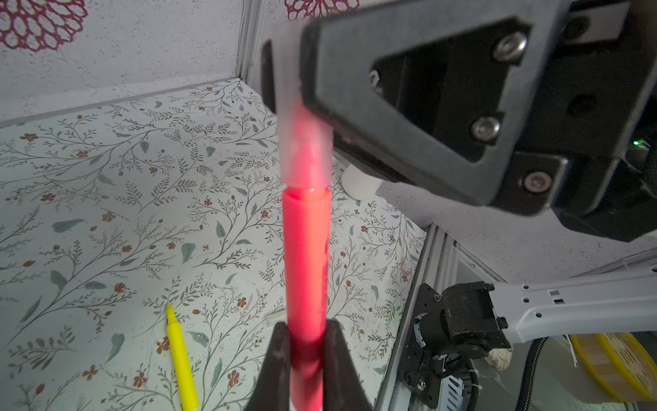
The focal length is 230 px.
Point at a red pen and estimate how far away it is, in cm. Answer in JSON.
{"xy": [304, 133], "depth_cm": 5.8}
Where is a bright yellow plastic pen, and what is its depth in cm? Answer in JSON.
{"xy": [179, 353], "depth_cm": 28.2}
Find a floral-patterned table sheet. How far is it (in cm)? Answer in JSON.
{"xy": [140, 187], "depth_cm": 39.8}
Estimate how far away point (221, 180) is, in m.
0.47
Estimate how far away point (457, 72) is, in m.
0.08
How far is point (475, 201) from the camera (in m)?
0.08
